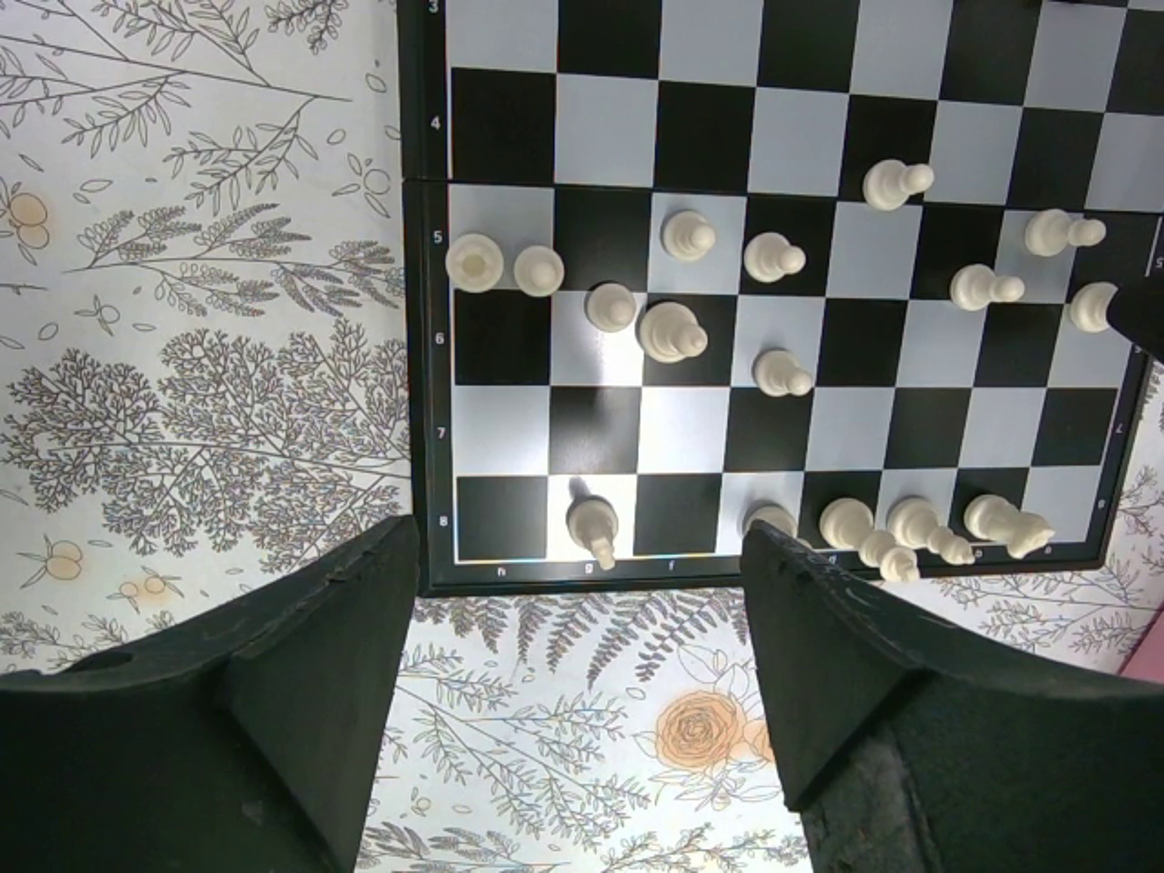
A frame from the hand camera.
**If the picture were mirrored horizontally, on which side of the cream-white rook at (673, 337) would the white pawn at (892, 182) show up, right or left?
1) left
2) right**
1

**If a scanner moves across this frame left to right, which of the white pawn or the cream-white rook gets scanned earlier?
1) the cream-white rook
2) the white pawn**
1

